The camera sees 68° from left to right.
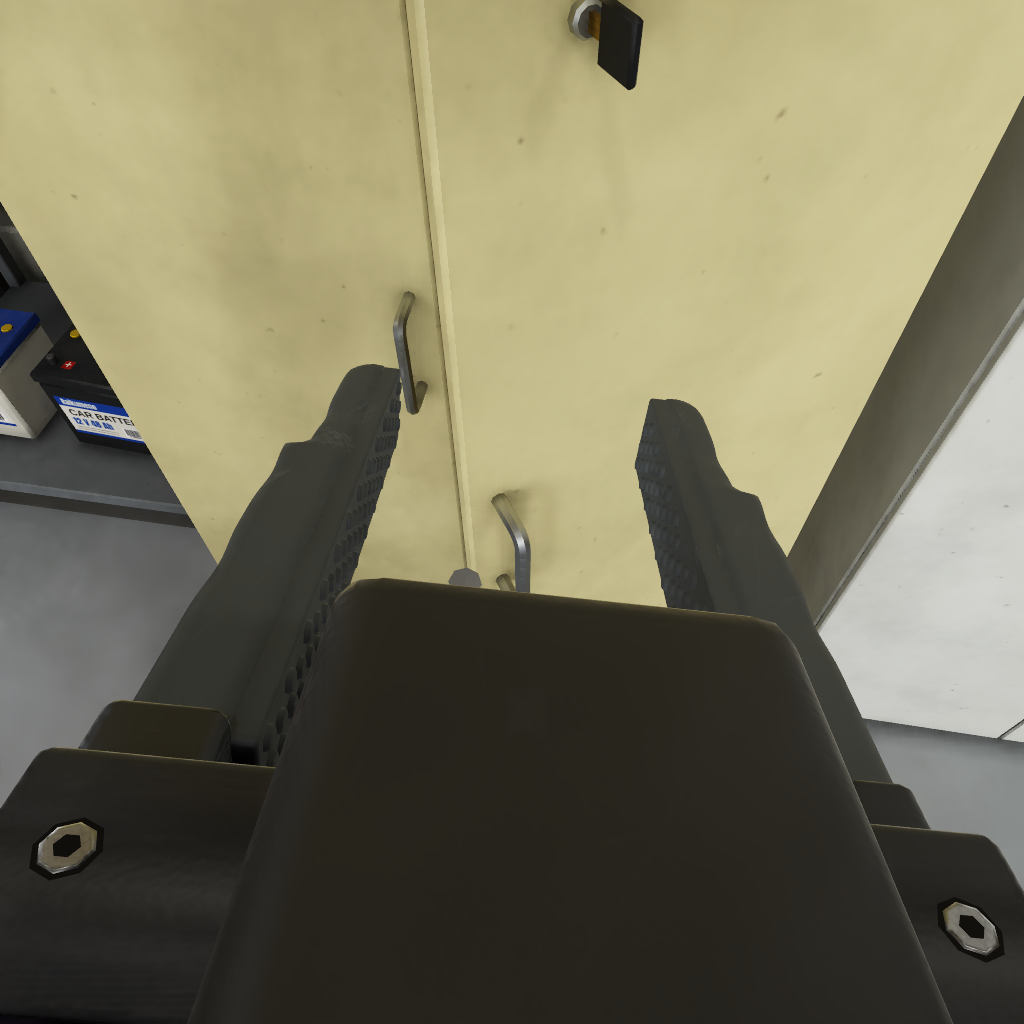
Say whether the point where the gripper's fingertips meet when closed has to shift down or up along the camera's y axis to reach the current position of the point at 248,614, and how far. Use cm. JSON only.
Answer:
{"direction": "down", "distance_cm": 3.3}

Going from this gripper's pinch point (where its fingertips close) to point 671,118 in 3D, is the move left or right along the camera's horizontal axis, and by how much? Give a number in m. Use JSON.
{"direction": "right", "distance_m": 0.076}

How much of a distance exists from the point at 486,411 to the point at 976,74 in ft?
1.14

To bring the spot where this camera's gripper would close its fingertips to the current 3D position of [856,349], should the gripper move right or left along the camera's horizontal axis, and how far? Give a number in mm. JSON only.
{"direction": "right", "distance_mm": 277}

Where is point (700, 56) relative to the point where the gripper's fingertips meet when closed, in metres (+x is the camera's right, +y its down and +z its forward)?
(0.086, -0.192, 0.190)

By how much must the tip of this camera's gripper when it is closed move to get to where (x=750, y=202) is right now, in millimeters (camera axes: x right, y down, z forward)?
(136, -159, 275)

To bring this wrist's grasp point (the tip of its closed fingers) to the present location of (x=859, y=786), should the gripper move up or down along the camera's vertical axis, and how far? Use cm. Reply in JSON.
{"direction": "down", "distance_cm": 4.9}

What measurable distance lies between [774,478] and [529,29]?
1.678 feet

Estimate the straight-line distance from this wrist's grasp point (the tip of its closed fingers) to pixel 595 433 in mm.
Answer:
384

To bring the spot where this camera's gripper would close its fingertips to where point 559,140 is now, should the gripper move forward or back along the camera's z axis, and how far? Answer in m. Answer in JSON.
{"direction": "forward", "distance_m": 0.190}

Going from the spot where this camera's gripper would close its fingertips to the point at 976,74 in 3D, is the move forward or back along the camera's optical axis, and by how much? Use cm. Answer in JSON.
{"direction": "forward", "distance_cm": 27.9}

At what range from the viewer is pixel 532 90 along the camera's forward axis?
333 mm

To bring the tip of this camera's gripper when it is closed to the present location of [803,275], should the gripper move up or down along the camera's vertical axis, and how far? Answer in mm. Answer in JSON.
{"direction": "up", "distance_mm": 139}

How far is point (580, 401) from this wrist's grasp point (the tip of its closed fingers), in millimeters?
350

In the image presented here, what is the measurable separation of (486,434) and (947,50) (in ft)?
1.10

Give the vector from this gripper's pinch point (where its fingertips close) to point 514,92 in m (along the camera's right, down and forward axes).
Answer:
(-0.001, -0.161, 0.163)

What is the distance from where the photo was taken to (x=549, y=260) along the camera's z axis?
0.41 m

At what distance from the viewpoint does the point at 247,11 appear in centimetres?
51.7

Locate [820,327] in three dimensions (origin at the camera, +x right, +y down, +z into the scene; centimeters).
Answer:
(23.1, -13.8, 57.2)

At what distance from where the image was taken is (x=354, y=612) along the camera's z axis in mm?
48
